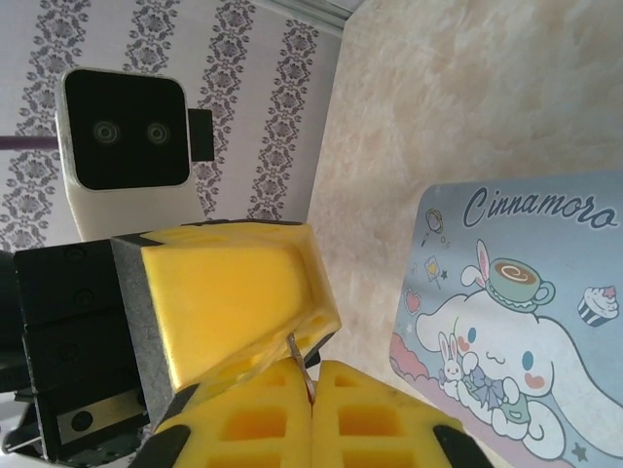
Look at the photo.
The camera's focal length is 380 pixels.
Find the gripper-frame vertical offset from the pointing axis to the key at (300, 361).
8 mm up
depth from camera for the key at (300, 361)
88 mm
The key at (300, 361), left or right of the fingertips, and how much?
3 mm to the left
